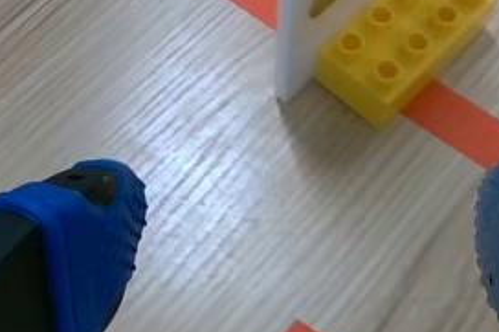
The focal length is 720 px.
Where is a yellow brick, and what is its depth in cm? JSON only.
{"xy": [421, 22], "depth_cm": 25.7}
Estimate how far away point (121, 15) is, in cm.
29.2
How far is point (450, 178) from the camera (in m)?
0.250
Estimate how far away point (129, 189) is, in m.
0.130
